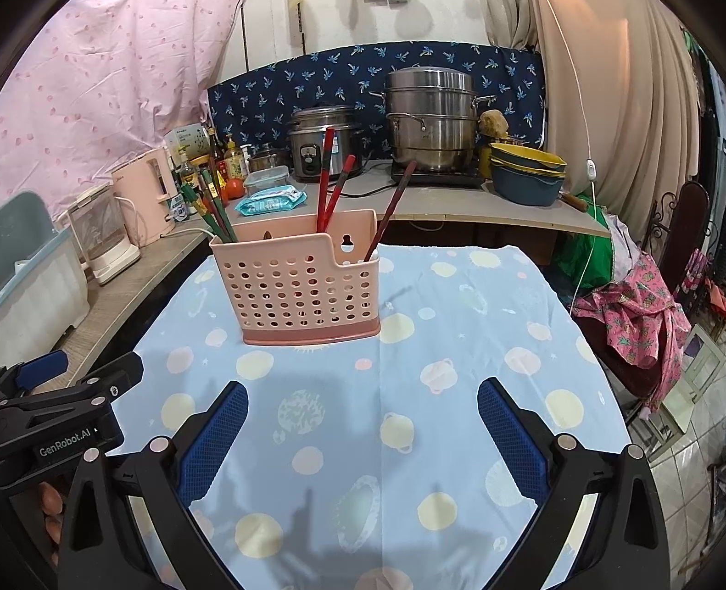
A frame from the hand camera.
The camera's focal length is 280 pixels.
Depth-wise, of the surface at (384, 280) and the surface at (158, 433), the nearer is the surface at (158, 433).
Measured from the camera, the surface at (317, 247) is 28.2 cm away.
The actual distance between the surface at (247, 501) and the surface at (391, 265) is close to 40.9 cm.
The camera is separated from the surface at (391, 265) by 48.8 cm.
For the surface at (290, 199) versus the surface at (247, 501), closer to the camera is the surface at (247, 501).
Measured point to point, the surface at (384, 280) and the surface at (158, 433) are 39.7 cm apart.
A straight line from the surface at (306, 300) to the surface at (290, 199) would be 48.2 cm long.
